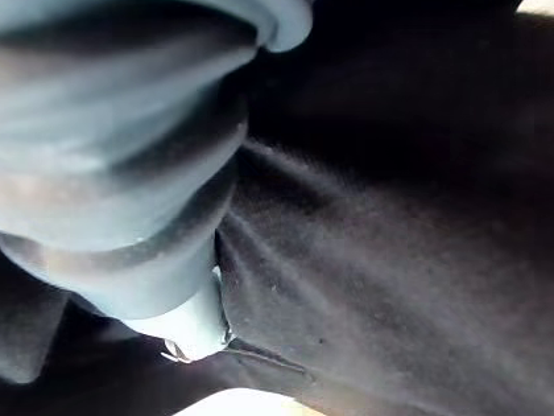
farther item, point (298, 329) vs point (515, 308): Point (298, 329).
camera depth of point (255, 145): 0.075 metres.
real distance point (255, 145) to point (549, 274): 0.053 metres.
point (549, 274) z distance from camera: 0.063 metres.
